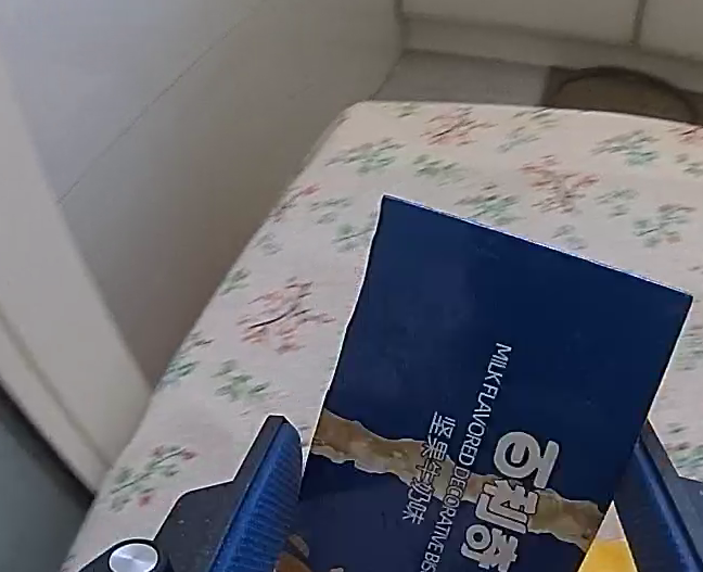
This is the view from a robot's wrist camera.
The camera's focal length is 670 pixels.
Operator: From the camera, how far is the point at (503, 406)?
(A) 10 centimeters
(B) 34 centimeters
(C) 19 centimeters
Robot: A
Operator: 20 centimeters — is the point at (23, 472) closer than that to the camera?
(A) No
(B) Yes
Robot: A
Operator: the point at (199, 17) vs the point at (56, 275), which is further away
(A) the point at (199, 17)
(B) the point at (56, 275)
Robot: A
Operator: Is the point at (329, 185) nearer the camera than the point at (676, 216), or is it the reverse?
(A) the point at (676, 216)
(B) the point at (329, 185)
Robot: A
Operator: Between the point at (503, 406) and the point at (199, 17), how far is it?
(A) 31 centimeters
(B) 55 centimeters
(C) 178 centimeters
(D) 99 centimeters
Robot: B
